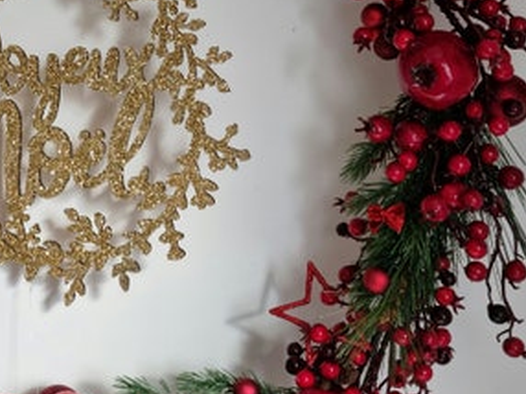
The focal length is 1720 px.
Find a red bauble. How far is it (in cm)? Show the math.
Pixel: (438, 70)
Edges: (400, 70), (479, 69)
Apparent size = sqrt((479 - 400)**2 + (70 - 69)**2) = 79 px
Real size ~ 3.9 cm
Distance from the camera = focal length * real size / apparent size = 1720 * 3.9 / 79 = 84.9 cm
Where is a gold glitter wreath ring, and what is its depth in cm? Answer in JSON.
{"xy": [48, 144], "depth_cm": 92.8}
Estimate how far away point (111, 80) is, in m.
0.92
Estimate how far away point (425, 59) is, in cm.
84.3
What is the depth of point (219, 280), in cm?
93.6
